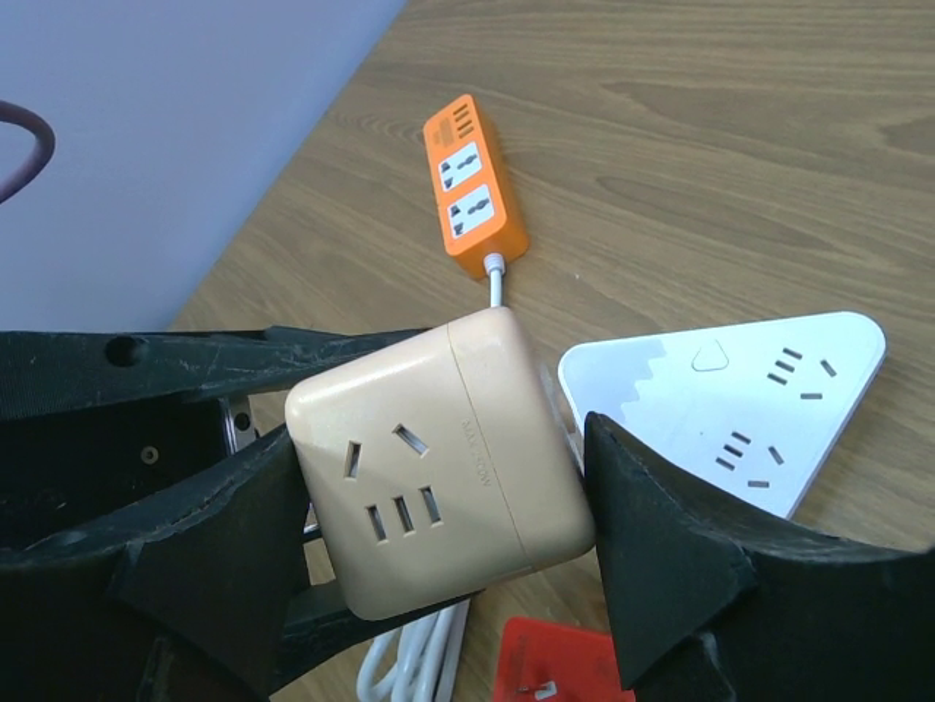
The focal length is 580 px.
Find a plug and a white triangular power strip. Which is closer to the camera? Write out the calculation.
Plug: pixel (437, 468), depth ≈ 12.0 cm
White triangular power strip: pixel (731, 395), depth ≈ 24.0 cm
Depths: 12.0 < 24.0
Closer: plug
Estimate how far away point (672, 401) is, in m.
0.249
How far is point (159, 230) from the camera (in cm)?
66.5
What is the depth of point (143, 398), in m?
0.143
